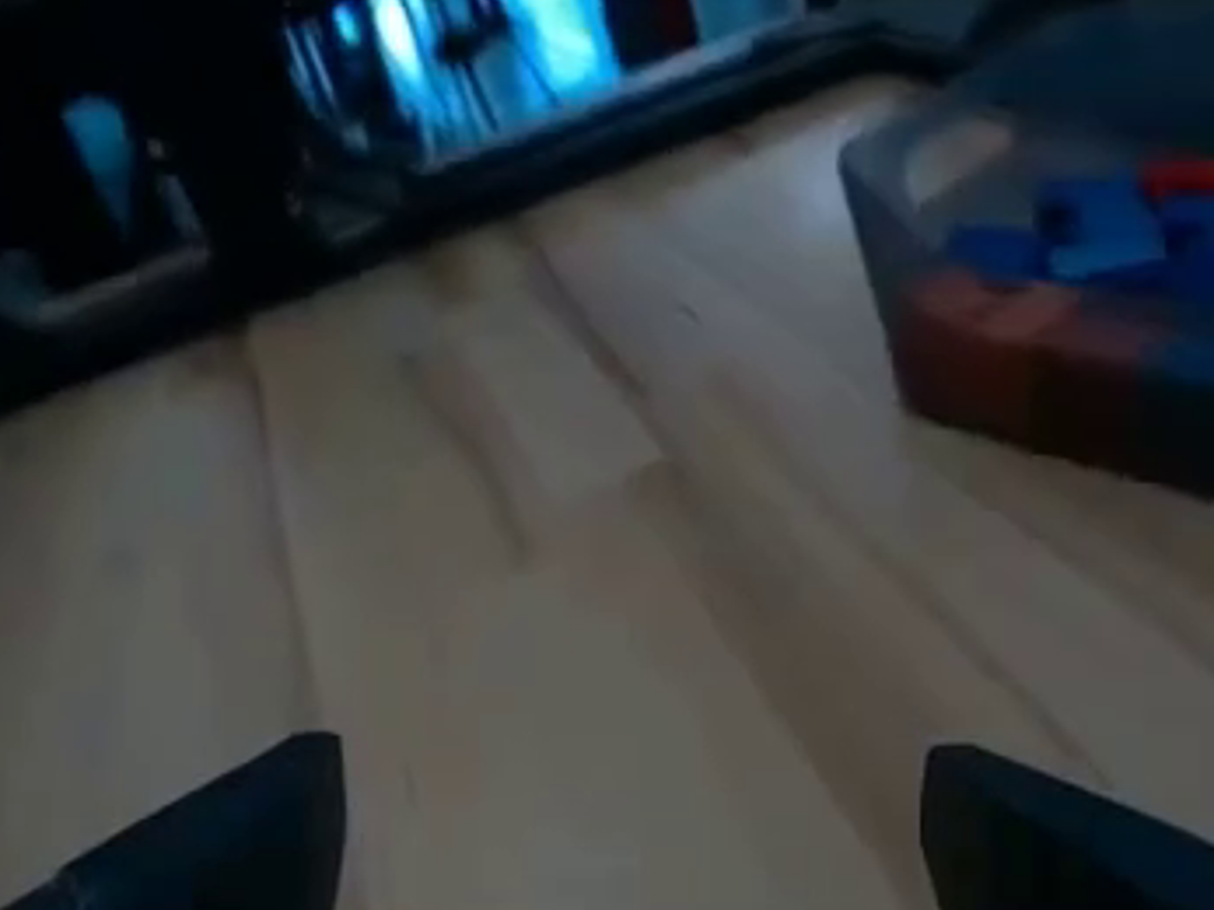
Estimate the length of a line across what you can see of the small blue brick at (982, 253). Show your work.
True size ≈ 2.8 cm
Opposite edges: (949, 253), (1044, 253)
Size in pixels = 1044 − 949 = 95 px
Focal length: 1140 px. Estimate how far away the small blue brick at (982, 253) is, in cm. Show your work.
Distance from the camera = focal length × true size / size in pixels = 1140 × 2.8 / 95 = 33.6 cm
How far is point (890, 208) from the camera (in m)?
0.330
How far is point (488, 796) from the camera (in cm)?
28.5
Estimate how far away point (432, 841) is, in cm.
27.9
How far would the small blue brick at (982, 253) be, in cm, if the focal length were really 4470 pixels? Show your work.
Distance from the camera = focal length × true size / size in pixels = 4470 × 2.8 / 95 = 131.7 cm
